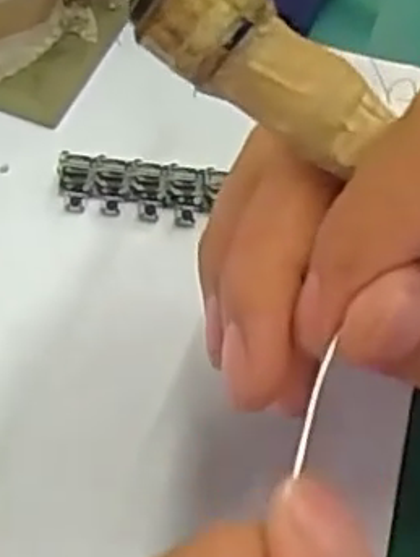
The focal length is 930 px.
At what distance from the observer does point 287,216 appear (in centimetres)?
18.3

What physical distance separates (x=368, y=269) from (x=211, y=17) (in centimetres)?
5.3

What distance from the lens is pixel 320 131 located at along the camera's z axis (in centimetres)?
17.1

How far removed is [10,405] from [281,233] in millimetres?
88

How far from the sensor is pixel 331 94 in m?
0.169

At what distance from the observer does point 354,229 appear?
0.164 m

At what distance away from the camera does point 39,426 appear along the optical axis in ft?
0.747

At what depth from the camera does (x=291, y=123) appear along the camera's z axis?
17.1 cm

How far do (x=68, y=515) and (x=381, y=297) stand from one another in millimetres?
94

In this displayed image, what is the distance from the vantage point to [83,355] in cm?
24.4

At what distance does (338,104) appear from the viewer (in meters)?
0.170

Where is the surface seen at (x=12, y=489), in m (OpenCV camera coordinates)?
(-0.045, 0.048, 0.216)

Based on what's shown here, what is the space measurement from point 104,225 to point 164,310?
33mm

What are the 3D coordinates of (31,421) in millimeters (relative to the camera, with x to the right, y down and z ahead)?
(-43, 35, 228)

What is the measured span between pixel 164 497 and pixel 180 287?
6.2cm

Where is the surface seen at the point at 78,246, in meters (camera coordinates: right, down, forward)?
(-0.038, -0.009, 0.266)

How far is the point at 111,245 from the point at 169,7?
113mm

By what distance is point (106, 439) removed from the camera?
228 mm
